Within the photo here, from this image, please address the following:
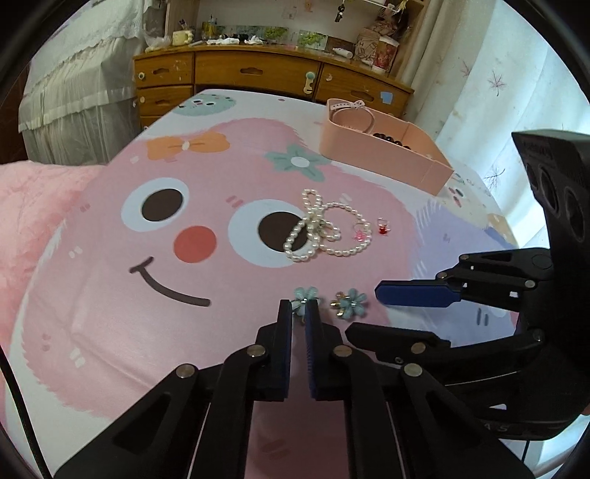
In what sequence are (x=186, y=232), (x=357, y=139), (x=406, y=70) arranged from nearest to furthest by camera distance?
1. (x=186, y=232)
2. (x=357, y=139)
3. (x=406, y=70)

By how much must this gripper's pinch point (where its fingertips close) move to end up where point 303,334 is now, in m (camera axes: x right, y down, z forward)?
(0.007, 0.019, 0.007)

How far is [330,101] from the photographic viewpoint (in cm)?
28.2

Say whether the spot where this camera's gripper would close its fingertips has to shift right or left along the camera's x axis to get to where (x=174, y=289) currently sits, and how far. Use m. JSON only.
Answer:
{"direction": "left", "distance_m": 0.080}

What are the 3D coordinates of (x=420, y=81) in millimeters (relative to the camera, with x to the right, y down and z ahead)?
(474, -630, 568)

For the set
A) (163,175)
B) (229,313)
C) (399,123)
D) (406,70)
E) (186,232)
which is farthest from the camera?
(406,70)

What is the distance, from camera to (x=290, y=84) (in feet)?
2.207

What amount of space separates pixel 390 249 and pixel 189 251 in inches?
6.59

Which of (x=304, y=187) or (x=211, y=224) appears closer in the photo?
(x=211, y=224)

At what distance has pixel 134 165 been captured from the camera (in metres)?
0.200

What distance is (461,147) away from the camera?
1.379 feet

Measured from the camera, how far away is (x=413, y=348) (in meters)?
0.088

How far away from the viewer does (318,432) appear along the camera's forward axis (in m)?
0.101

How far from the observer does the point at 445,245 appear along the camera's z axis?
0.699ft

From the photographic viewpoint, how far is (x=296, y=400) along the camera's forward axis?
112 millimetres

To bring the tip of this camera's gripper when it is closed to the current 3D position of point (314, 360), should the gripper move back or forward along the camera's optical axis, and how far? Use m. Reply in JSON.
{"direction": "back", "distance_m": 0.054}

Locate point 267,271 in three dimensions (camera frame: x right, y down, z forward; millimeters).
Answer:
(-19, 15, 158)

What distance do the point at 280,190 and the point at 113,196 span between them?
173 mm

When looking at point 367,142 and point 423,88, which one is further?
point 423,88

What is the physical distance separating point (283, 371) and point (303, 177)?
0.196m

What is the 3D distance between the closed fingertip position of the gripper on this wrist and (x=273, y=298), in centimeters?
2.2

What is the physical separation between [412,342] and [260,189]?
175mm

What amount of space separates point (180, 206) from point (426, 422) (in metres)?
0.211

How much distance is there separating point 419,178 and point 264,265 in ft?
0.761

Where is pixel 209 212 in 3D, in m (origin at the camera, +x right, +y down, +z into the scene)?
(-0.070, -0.031, 0.179)

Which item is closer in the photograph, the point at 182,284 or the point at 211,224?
the point at 182,284

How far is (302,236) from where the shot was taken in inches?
7.14
